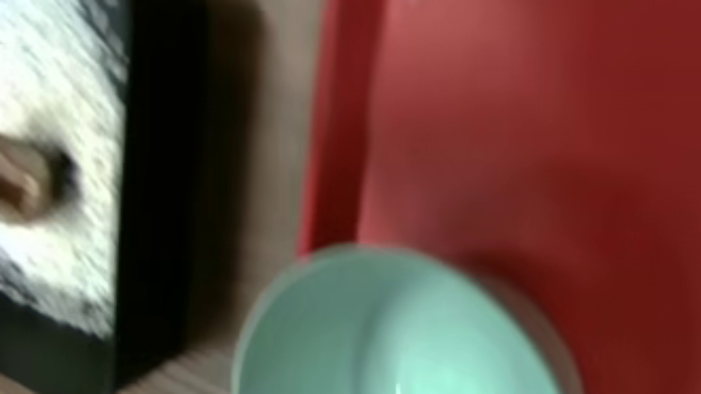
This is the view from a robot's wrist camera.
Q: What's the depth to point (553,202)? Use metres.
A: approximately 0.210 m
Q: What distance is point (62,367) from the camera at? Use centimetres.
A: approximately 33.0 cm
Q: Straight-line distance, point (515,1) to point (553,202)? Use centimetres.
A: approximately 6.4 cm
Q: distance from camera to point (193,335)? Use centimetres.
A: approximately 31.4 cm
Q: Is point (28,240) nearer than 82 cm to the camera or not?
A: yes
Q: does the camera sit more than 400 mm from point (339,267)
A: no
